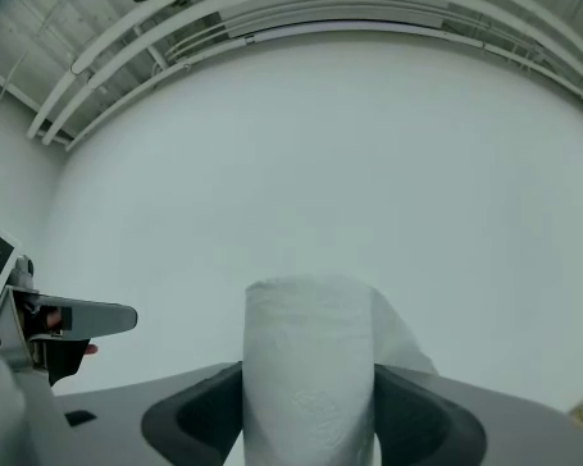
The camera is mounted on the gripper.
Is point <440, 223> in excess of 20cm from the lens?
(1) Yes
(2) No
1
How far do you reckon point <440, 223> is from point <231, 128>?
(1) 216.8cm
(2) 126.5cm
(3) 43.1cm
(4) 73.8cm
4
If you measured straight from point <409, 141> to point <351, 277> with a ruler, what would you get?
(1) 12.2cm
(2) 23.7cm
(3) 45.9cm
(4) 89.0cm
3
